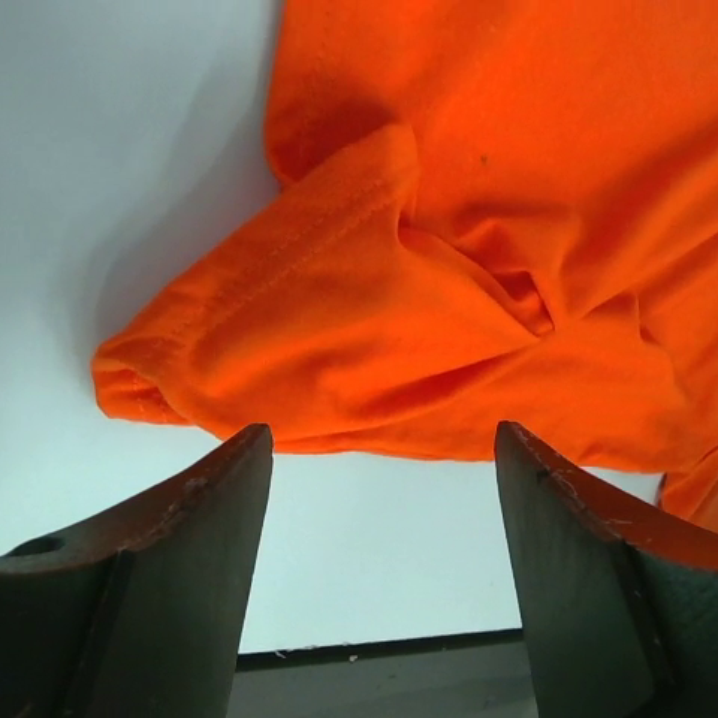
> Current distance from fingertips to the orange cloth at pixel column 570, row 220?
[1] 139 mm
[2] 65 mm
1
